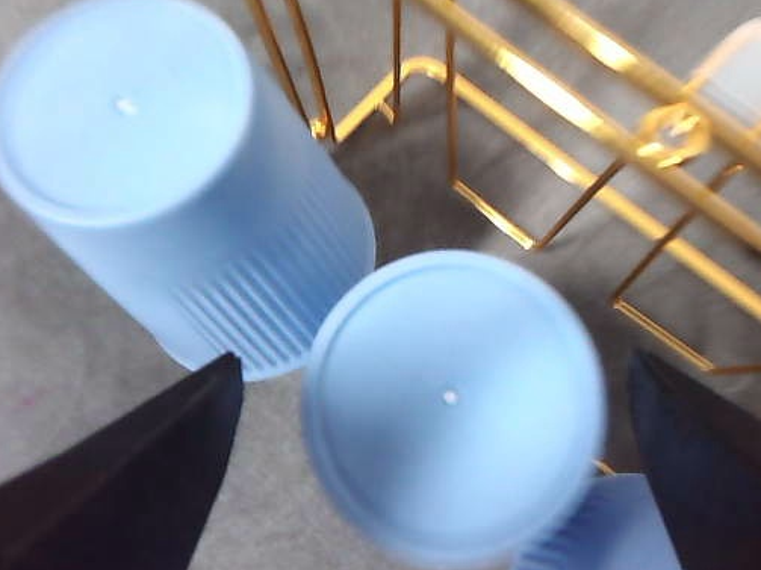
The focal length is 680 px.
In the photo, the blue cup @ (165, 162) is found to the left of the gripper.
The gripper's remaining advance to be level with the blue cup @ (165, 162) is 2.7 cm.
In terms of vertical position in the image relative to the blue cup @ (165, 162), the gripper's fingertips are further down.
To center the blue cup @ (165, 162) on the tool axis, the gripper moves 5.5 cm left and 3.1 cm up.
